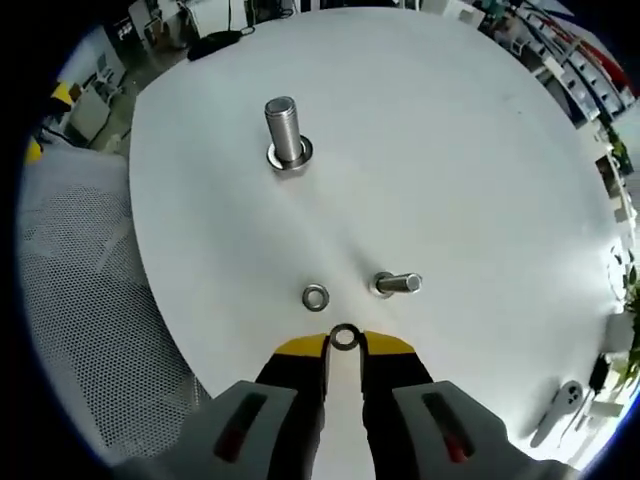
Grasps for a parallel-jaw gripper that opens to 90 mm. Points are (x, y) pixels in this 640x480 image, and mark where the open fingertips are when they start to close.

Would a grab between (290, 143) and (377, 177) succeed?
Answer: No

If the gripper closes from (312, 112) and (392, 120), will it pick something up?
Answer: No

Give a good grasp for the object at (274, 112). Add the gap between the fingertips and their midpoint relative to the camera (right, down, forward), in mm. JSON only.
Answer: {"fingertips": [[257, 145], [314, 131]], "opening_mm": 42, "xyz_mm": [-35, -75, 137]}

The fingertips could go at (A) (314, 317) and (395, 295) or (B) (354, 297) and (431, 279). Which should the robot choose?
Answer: B

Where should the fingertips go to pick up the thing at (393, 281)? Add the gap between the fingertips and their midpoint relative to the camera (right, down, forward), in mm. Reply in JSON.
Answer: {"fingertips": [[383, 250], [403, 316]], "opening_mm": 44, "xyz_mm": [37, 26, 126]}

